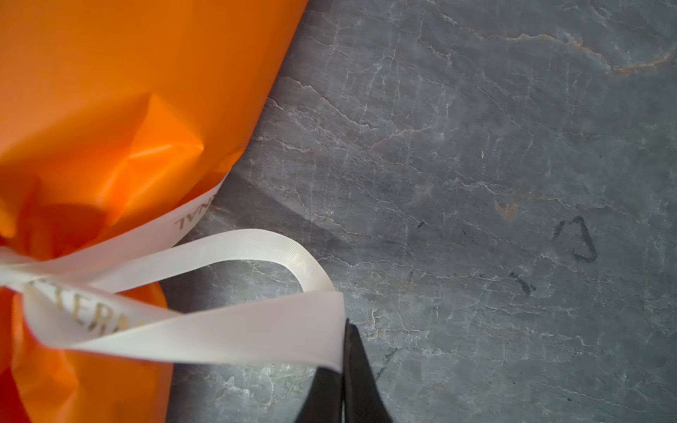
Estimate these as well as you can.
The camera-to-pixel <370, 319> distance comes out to 184 mm.
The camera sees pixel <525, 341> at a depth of 204 mm.
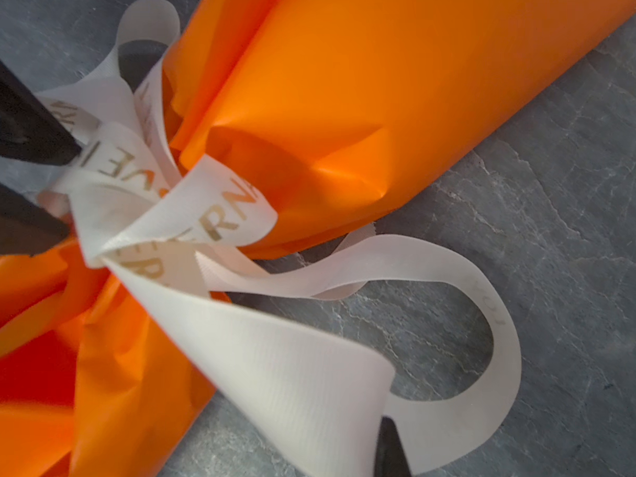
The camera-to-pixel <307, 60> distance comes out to 101 mm.
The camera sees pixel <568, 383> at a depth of 180 mm.
